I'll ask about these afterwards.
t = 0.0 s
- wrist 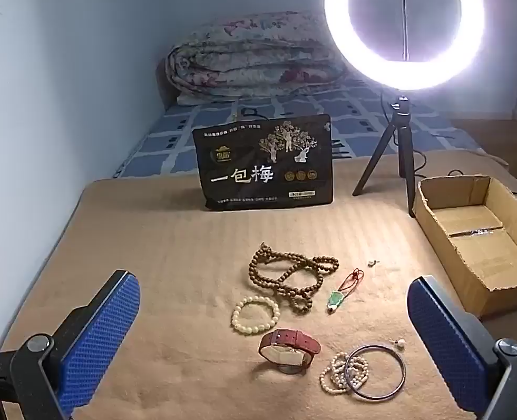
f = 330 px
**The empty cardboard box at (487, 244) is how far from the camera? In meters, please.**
The distance between the lens and the empty cardboard box at (487, 244) is 0.43 meters.

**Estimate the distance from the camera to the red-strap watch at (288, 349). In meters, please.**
In this image, the depth of the red-strap watch at (288, 349) is roughly 0.32 meters.

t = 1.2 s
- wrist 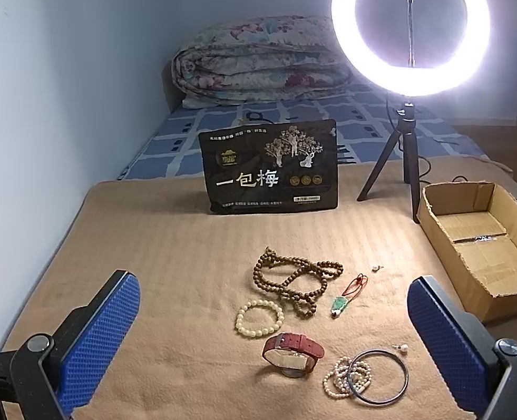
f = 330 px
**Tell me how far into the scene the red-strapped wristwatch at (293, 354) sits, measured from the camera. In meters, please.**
The camera sees the red-strapped wristwatch at (293, 354) at a depth of 0.32 meters.

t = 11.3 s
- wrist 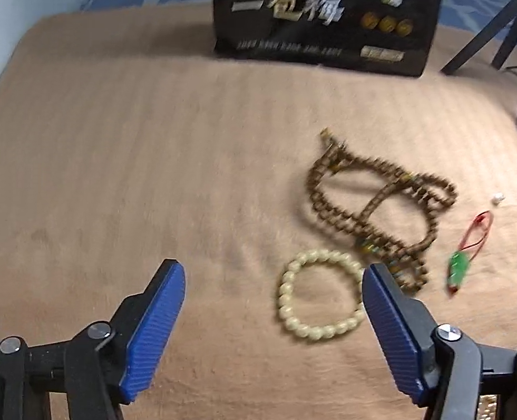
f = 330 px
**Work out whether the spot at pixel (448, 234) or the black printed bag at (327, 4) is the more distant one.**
Depth comparison of the spot at pixel (448, 234) and the black printed bag at (327, 4): the farther is the black printed bag at (327, 4).

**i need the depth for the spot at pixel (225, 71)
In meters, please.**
The spot at pixel (225, 71) appears at a camera distance of 0.30 meters.

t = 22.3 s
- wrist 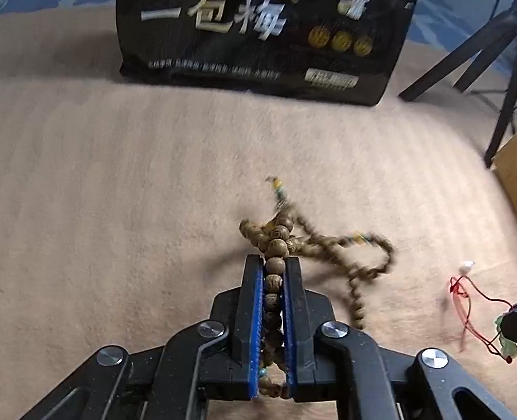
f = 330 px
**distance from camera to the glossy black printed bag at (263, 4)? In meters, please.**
The picture puts the glossy black printed bag at (263, 4) at a depth of 0.21 meters.

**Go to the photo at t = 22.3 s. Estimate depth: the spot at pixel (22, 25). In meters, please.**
The estimated depth of the spot at pixel (22, 25) from the camera is 0.25 meters.

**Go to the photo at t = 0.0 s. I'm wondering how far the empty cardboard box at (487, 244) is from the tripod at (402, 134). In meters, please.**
The actual distance between the tripod at (402, 134) and the empty cardboard box at (487, 244) is close to 0.24 meters.

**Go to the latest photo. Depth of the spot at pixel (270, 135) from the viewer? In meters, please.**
Relative to the camera, the spot at pixel (270, 135) sits at a depth of 0.24 meters.

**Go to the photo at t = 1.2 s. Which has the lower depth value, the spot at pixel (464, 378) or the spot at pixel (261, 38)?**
Looking at the spot at pixel (464, 378) and the spot at pixel (261, 38), the camera sits closer to the spot at pixel (464, 378).

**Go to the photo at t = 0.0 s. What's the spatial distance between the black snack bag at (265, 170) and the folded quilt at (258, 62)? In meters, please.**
distance from the black snack bag at (265, 170) to the folded quilt at (258, 62) is roughly 0.76 meters

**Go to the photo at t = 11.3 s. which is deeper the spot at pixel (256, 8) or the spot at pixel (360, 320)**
Between the spot at pixel (256, 8) and the spot at pixel (360, 320), the more distant from the lens is the spot at pixel (256, 8).

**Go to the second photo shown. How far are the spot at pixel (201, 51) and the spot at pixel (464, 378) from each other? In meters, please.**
The real-world distance between the spot at pixel (201, 51) and the spot at pixel (464, 378) is approximately 1.24 meters.

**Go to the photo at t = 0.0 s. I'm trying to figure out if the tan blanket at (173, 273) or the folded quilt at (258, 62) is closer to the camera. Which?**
Looking at the tan blanket at (173, 273) and the folded quilt at (258, 62), what sits nearer the lens is the tan blanket.

